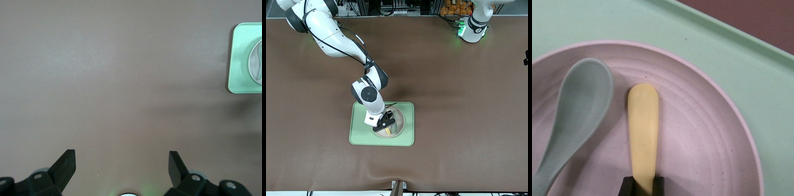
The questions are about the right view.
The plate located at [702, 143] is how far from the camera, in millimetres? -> roughly 163 millimetres
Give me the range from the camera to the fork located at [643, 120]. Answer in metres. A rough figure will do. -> roughly 0.15 metres
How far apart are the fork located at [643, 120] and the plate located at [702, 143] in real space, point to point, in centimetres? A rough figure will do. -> roughly 5 centimetres
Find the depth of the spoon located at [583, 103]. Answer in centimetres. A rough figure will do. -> roughly 15 centimetres
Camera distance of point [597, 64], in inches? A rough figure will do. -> roughly 6 inches
